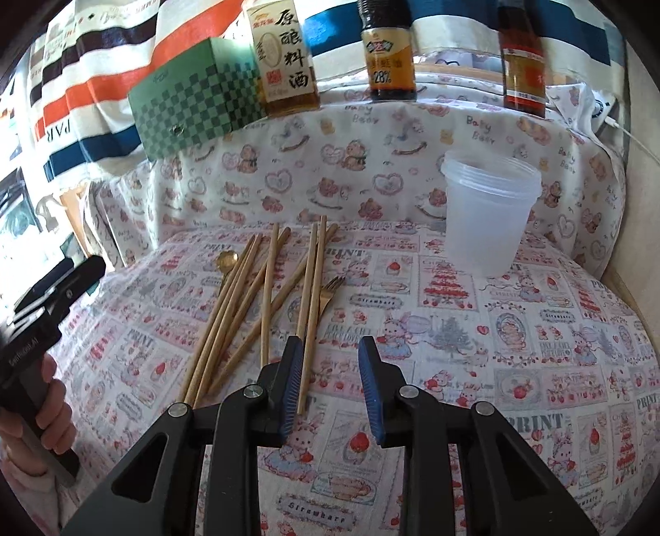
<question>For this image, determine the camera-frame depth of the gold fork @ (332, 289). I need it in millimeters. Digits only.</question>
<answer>229</answer>
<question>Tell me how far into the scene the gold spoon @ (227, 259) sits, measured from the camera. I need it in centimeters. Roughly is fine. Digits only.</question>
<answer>28</answer>
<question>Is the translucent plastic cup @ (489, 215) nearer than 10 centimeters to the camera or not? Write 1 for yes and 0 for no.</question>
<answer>0</answer>
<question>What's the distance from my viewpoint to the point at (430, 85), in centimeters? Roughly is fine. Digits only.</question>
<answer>27</answer>
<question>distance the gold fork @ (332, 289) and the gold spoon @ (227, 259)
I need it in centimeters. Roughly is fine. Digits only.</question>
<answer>14</answer>
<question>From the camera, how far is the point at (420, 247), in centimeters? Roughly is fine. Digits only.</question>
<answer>26</answer>
